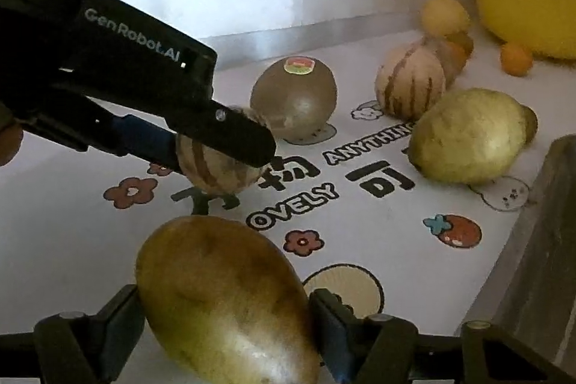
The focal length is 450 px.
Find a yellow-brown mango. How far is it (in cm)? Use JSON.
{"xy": [227, 304], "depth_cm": 11.7}
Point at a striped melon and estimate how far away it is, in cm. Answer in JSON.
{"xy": [209, 172], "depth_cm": 21.2}
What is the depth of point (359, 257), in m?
0.202
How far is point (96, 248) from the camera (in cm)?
22.3
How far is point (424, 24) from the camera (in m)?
0.451
